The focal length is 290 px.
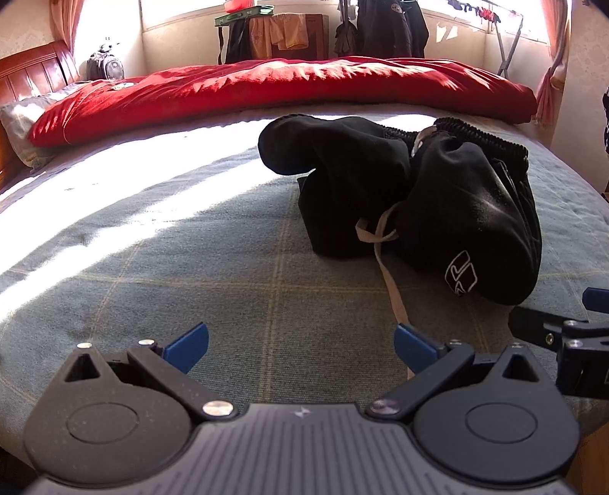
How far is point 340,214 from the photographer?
0.24 m

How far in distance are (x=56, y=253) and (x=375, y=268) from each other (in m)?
0.39

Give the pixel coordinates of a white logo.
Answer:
[462, 276]

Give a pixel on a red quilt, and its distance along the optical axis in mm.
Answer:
(286,91), 649 mm

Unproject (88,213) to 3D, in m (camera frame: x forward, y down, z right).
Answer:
(0.337, -0.054, -0.325)

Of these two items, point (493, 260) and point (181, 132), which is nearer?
point (493, 260)

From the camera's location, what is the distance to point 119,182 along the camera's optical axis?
1.340ft

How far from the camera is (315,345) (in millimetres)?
185

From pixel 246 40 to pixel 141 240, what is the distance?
175.7cm

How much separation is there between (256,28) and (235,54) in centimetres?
22.5

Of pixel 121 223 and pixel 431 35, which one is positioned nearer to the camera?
pixel 121 223

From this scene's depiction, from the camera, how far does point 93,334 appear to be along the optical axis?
18.6 cm

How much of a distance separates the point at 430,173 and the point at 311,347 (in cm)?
16.1

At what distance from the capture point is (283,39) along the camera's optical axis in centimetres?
142.9

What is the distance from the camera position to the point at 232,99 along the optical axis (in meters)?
0.65

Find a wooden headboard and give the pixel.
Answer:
(33, 72)

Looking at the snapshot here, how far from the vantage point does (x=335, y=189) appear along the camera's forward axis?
24.4 cm

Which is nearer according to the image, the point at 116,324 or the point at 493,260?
the point at 493,260

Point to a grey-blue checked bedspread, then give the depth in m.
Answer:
(152,275), 0.238 m

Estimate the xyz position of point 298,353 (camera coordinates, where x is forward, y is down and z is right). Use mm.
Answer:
(181, 70, -4)

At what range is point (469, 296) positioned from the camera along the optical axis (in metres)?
0.21
